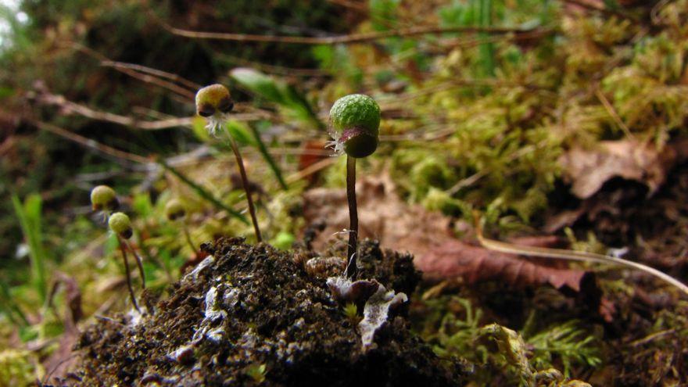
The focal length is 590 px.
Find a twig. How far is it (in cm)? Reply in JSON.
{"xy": [342, 37], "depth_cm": 9.0}
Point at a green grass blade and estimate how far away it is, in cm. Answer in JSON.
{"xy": [33, 239], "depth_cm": 9.2}
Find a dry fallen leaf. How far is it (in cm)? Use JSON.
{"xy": [428, 238], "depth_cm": 6.6}
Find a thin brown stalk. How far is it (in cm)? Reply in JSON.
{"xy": [351, 216], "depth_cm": 4.6}
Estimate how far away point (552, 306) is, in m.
0.059
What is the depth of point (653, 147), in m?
0.070
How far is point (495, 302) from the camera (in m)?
0.060
